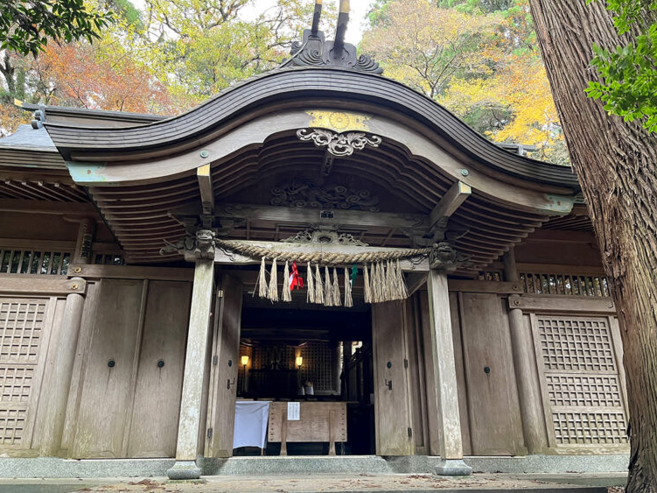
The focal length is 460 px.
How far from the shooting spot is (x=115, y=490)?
148 inches

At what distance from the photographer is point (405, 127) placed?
514cm

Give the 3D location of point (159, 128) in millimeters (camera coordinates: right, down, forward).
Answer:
(-1748, -1223, 4814)

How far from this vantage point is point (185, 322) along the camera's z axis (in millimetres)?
6356

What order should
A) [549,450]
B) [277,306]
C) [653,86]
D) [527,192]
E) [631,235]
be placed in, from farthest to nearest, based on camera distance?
[277,306] → [549,450] → [527,192] → [631,235] → [653,86]

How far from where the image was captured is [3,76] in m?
18.6

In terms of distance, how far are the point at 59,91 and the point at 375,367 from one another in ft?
56.2

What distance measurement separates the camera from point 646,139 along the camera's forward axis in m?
3.35

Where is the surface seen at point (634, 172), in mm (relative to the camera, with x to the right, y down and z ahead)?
(2238, -544, 3372)

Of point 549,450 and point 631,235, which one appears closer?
point 631,235

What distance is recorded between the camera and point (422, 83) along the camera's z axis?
1862 cm

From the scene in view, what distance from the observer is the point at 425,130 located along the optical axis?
5.14 metres

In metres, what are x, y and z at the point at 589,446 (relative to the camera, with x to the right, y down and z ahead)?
(3.67, 2.80, 6.47)

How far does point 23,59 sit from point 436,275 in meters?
19.3

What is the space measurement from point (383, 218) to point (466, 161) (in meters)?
1.21

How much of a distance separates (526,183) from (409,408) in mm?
3283

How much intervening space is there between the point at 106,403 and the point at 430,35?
58.2ft

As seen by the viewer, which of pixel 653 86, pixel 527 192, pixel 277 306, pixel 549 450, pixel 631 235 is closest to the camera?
pixel 653 86

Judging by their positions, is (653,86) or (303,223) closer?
(653,86)

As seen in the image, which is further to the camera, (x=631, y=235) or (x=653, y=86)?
(x=631, y=235)

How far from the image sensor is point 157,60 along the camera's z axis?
17451mm

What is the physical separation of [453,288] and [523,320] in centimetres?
117

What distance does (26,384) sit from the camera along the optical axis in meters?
5.81
